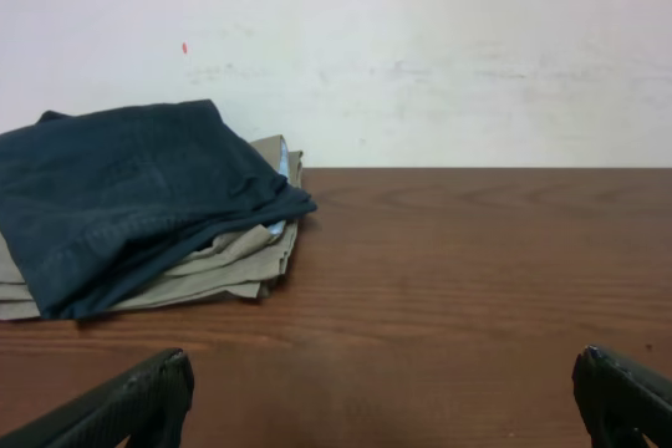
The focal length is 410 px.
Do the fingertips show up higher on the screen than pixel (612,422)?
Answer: Yes.
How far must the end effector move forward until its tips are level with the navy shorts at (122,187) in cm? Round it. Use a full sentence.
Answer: Along where the gripper points, the separation between its tips and the navy shorts at (122,187) is 30 centimeters.
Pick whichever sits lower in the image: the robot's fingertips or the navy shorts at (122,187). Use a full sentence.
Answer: In the image, the robot's fingertips appear lower than the navy shorts at (122,187).
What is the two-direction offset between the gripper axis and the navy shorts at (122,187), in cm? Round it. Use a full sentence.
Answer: To center the navy shorts at (122,187) on the tool axis, the gripper moves 26 centimeters to the left and 7 centimeters down.
